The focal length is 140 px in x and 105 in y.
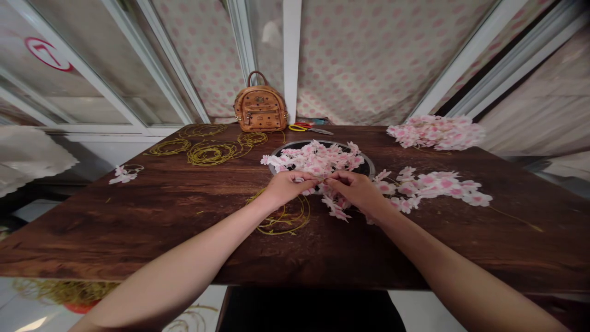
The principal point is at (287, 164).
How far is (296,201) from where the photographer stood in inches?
12.66

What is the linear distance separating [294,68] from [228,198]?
1.989 feet

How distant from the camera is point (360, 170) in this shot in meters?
0.42

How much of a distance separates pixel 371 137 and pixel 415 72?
1.240 feet

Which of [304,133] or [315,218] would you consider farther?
[304,133]

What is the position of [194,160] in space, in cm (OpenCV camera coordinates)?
(-28.7, -1.6, 44.2)

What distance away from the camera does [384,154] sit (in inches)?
19.16

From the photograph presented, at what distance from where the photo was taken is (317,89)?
0.66 meters

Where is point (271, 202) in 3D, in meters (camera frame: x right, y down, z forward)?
(-0.027, 0.083, 0.232)

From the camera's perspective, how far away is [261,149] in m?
0.50

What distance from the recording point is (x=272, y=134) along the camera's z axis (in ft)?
1.93

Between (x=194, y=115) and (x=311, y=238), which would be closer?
(x=311, y=238)

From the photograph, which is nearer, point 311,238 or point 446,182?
point 311,238

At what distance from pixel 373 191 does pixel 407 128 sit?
0.44 meters

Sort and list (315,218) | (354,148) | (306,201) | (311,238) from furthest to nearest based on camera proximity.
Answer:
(354,148), (306,201), (315,218), (311,238)

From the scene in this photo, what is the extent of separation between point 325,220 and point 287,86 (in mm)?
622

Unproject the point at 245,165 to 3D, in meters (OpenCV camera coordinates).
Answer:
(-0.127, 0.006, 0.430)

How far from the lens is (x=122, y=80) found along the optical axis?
0.61 meters

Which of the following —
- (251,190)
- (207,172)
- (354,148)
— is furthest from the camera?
(354,148)

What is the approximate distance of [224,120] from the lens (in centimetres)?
81.7

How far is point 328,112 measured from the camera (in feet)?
2.52

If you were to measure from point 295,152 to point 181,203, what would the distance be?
32.6 cm

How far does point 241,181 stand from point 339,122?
0.72 metres
